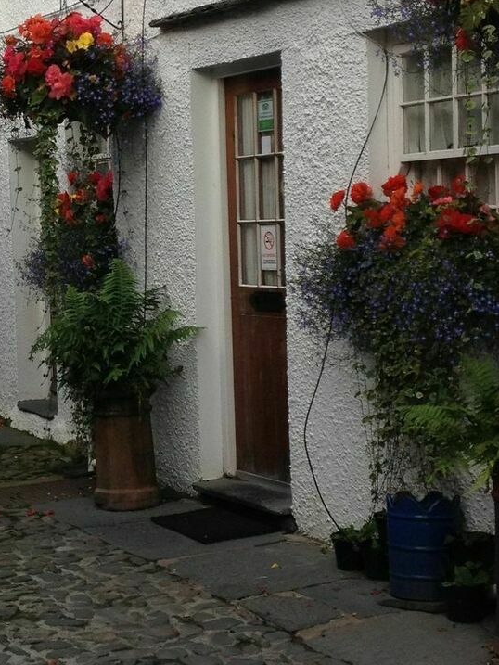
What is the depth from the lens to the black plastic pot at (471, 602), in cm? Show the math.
Edges: (445, 605), (492, 605)
Actual size across the view ≈ 18.7 cm
Apparent size = 492 - 445 = 47 px
Focal length ≈ 1400 px
Distance from the camera = focal length × actual size / apparent size = 1400 × 18.7 / 47 = 557.0 cm
